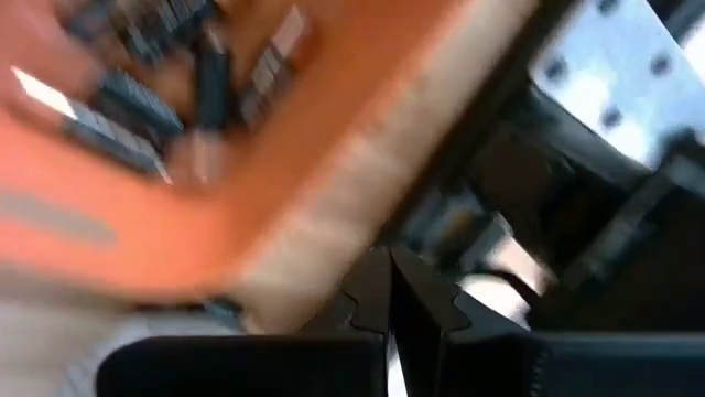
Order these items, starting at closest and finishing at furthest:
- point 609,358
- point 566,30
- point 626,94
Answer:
point 609,358 → point 566,30 → point 626,94

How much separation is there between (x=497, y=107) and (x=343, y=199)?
8.9 cm

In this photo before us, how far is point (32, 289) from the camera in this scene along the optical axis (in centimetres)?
16.7

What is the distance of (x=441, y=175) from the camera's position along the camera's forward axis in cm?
19.4

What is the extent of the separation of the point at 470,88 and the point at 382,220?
3.35 inches

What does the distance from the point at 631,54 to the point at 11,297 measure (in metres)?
0.31

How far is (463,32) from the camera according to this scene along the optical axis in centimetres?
16.1

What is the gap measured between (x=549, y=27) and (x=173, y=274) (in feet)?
0.58

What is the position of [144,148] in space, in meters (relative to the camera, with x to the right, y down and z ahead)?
(-0.081, -0.019, 0.133)

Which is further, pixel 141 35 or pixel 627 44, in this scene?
pixel 627 44

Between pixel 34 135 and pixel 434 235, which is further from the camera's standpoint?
pixel 434 235

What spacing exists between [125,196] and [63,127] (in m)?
0.03

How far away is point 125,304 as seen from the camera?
0.616ft

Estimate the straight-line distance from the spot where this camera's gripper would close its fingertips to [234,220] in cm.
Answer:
6.3

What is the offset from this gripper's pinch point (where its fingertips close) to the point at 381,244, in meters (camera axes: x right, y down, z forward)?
(0.002, 0.009, 0.105)

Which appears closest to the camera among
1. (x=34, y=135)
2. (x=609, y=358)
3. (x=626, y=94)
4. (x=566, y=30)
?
(x=609, y=358)

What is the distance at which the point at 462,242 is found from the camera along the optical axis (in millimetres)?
224

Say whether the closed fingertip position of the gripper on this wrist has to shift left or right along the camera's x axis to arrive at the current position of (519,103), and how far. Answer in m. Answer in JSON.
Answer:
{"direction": "right", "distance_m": 0.053}

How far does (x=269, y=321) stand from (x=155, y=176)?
5.00 inches

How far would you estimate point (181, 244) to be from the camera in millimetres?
125

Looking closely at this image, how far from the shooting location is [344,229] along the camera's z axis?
0.20 metres

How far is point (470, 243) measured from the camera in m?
0.23

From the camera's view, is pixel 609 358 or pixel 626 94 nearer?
pixel 609 358

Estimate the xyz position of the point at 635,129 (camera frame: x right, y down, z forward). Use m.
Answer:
(0.153, -0.039, 0.198)

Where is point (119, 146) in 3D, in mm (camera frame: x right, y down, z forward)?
(-87, -19, 129)

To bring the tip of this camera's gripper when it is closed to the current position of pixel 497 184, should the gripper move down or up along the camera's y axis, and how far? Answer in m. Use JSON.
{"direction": "up", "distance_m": 0.024}

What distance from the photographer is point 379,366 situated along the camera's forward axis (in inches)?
1.36
